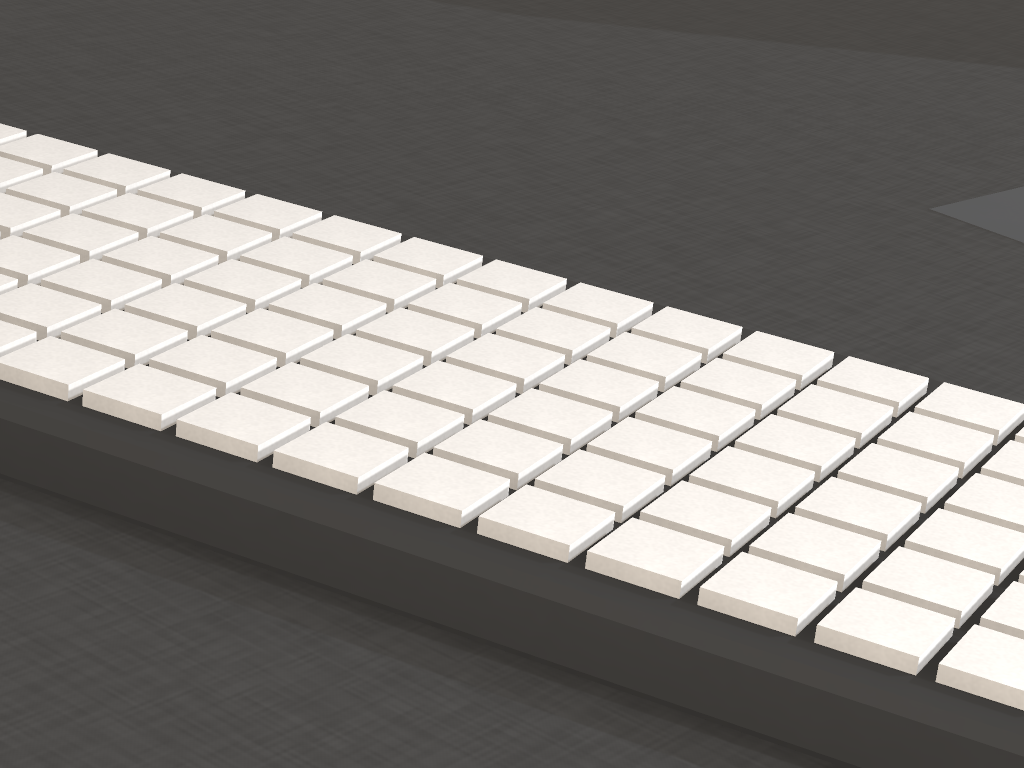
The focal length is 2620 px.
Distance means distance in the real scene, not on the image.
The vector from the spot at pixel (668, 53) to the spot at pixel (801, 450) has a length of 33.8 centimeters.
The estimated distance from the spot at pixel (433, 233) to the spot at pixel (498, 32) is 19.3 centimeters.
The spot at pixel (915, 608) and the spot at pixel (540, 443) are 7.5 centimeters apart.
The depth at the spot at pixel (540, 443) is 43.9 centimeters.
The spot at pixel (433, 233) lies at roughly 59.0 centimeters from the camera.
